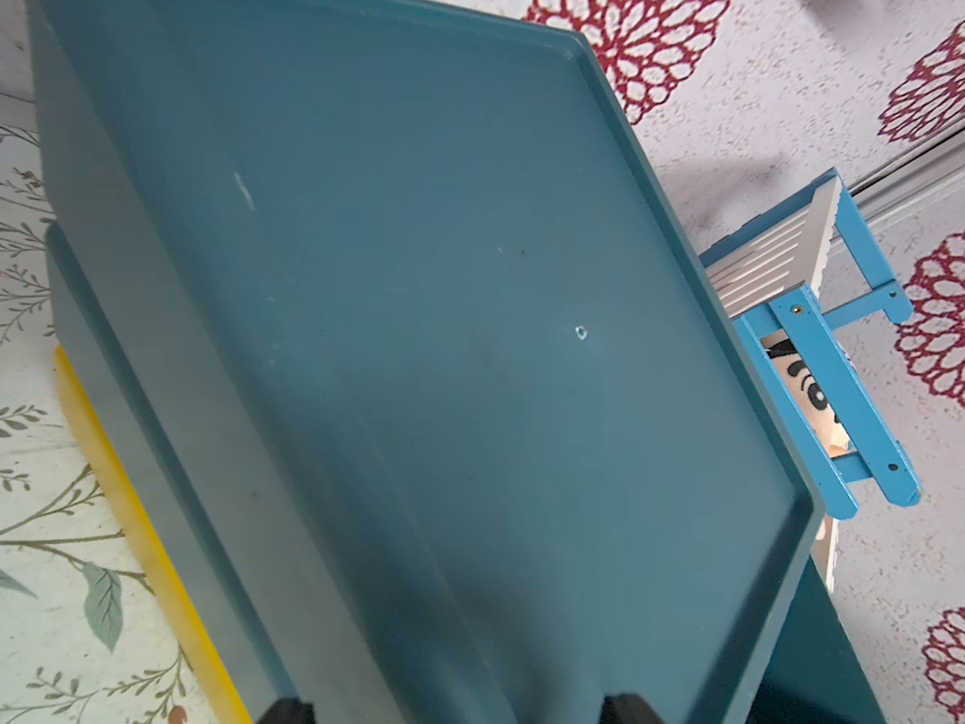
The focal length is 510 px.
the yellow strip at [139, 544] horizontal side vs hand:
Left
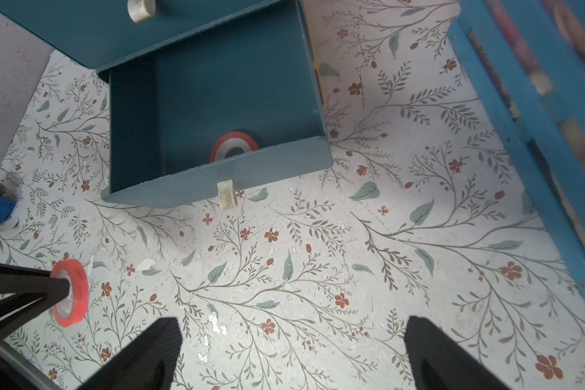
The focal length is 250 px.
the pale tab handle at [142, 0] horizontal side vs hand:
Left
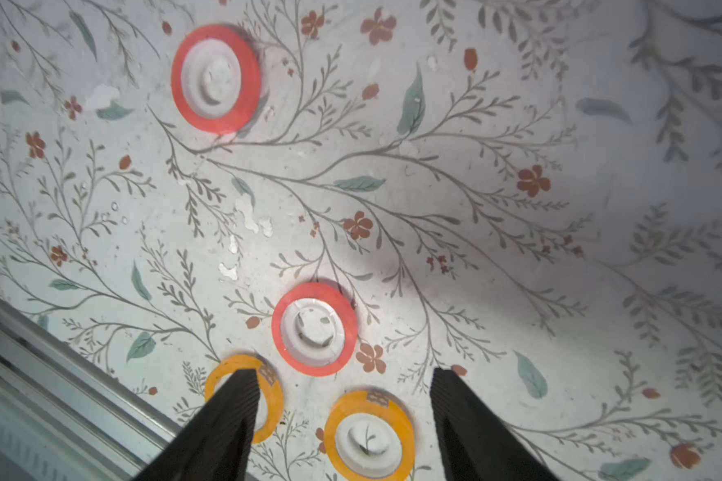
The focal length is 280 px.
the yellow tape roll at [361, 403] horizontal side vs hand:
Right
